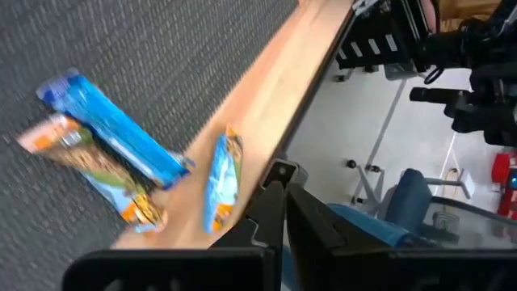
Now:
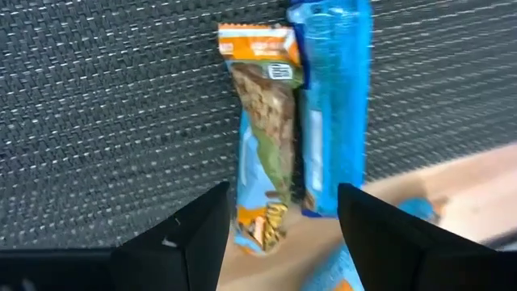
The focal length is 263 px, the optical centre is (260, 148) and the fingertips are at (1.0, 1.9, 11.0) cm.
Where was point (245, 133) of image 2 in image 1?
[87, 177]
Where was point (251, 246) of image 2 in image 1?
[148, 227]
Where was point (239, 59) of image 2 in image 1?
[45, 149]
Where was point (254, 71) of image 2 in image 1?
[58, 149]
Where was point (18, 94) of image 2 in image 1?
out of view
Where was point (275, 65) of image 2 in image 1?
[67, 138]
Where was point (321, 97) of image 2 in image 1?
[106, 132]
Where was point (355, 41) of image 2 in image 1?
[97, 101]
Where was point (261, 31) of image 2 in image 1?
[45, 128]
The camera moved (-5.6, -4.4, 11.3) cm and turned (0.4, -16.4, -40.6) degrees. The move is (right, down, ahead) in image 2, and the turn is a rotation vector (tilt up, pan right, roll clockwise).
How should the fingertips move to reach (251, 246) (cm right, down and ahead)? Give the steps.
In image 1: (148, 227)
Lens distortion: small
Corrected for the turn = (148, 227) rotated by (-0.4, 16.4, 40.6) degrees = (202, 162)
Parallax in y = 162 - 246 = -84 px
Pixels from centre = 162 - 148 = 14 px
Depth = (focal length · move down - pixels from centre · move ahead) / parallax = (263 · (-4.4) - 14 · 11.3) / (-84) = (-1157.2 - 158.2) / (-84) = -1315.4 / (-84) = 15.7 cm
Right of the camera = (x - centre x) · depth / focal length = (251 - 260) · 15.7 / 263 = -0.5 cm
Down from the camera = (y - centre y) · depth / focal length = (246 - 148) · 15.7 / 263 = 5.9 cm
From the fingertips = (right, down, depth) - fingertips = (-0.5, 5.9, 15.7) - (1.0, 1.9, 11.0) = (-1.5, 4.0, 4.7) cm
Is that point where the fingertips would close? no
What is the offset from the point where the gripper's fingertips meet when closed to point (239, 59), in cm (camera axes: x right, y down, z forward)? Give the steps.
In image 1: (45, 149)
Lens distortion: small
Corrected for the turn = (45, 149) rotated by (-0.4, 16.4, 40.6) degrees = (185, 54)
Parallax in x = 185 - 239 = -54 px
Pixels from centre = 185 - 260 = -75 px
Depth = (focal length · move right - pixels from centre · move ahead) / parallax = (263 · (-5.6) - (-75) · 11.3) / (-54) = (-1472.8 - (-847.5)) / (-54) = -625.3 / (-54) = 11.6 cm
Right of the camera = (x - centre x) · depth / focal length = (239 - 260) · 11.6 / 263 = -0.9 cm
Down from the camera = (y - centre y) · depth / focal length = (59 - 148) · 11.6 / 263 = -3.9 cm
From the fingertips = (right, down, depth) - fingertips = (-0.9, -3.9, 11.6) - (1.0, 1.9, 11.0) = (-1.9, -5.8, 0.6) cm
Is that point where the fingertips would close? no
